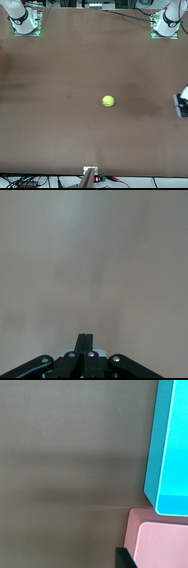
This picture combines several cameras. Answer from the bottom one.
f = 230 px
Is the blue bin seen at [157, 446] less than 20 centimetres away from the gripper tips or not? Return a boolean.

False

